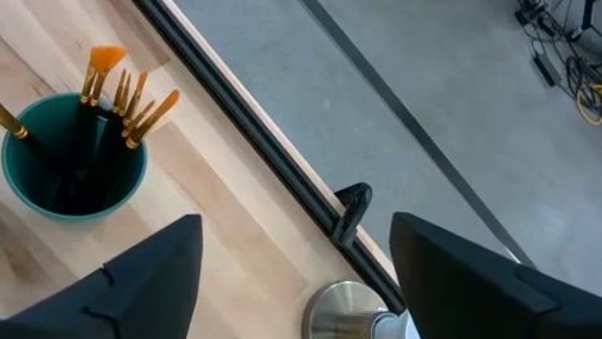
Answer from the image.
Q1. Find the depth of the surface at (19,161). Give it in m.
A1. Roughly 0.255 metres.

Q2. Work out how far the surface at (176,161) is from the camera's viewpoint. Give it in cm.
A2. Roughly 41.2 centimetres.

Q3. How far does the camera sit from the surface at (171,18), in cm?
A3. Roughly 43.9 centimetres.

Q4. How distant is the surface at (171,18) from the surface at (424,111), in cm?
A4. Roughly 157.6 centimetres.

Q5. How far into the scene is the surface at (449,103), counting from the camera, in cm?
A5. Roughly 195.0 centimetres.

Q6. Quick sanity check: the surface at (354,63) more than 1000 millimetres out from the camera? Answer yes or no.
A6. Yes.

